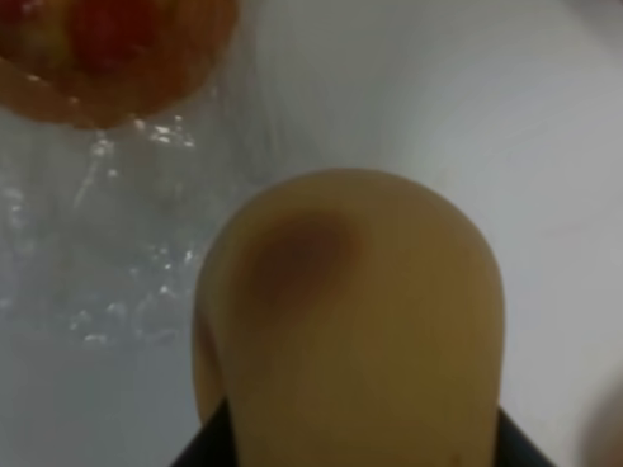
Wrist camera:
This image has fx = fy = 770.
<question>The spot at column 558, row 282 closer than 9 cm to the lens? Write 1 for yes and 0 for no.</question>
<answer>0</answer>
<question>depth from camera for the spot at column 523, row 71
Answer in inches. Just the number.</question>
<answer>8.3</answer>
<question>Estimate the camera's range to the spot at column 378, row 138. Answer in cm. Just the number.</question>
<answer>21.3</answer>
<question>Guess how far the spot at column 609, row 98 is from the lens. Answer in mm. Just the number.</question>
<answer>211</answer>
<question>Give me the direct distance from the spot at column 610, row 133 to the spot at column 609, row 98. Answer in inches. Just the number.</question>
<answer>0.4</answer>
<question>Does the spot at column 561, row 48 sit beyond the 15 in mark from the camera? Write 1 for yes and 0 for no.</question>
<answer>0</answer>
